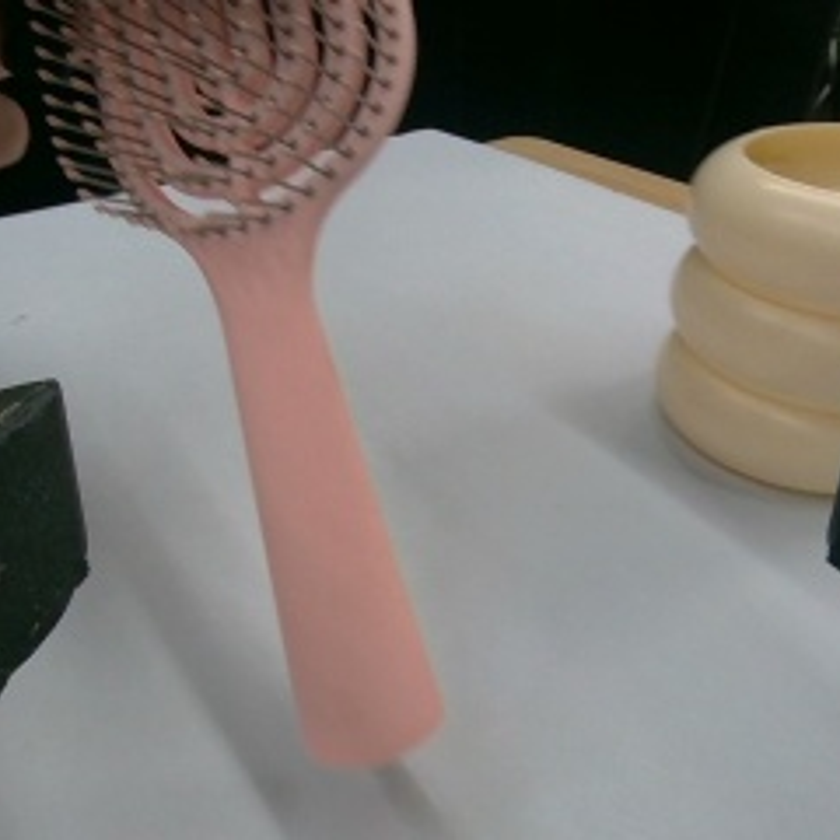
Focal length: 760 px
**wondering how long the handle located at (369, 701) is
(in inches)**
4.0

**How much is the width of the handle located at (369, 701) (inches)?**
0.9

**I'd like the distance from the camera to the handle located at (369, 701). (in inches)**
6.1

